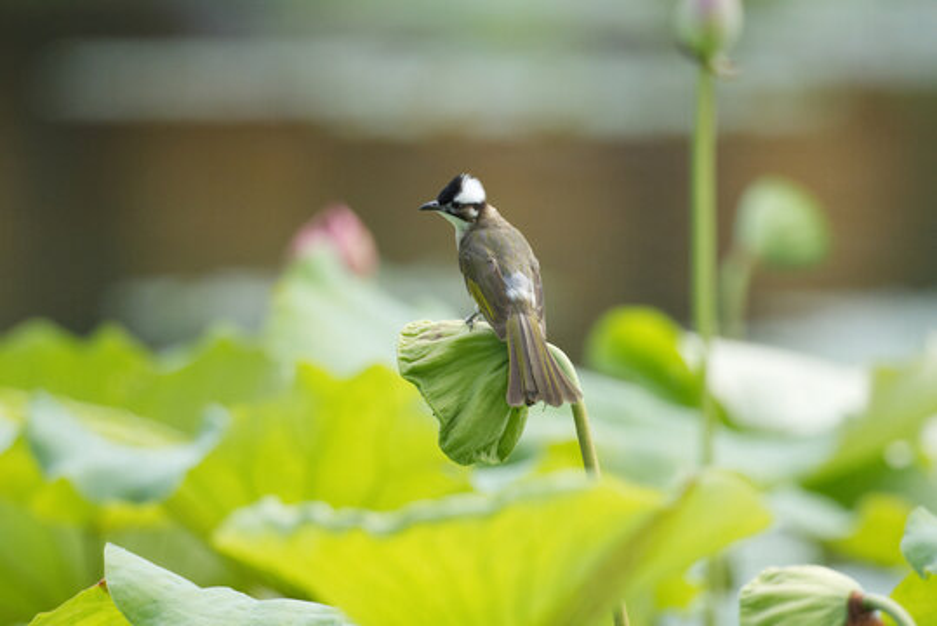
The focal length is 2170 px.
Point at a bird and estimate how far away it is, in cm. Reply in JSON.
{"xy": [505, 291], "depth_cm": 150.9}
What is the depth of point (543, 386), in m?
1.439
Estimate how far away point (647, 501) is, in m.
1.462
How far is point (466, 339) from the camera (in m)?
1.515
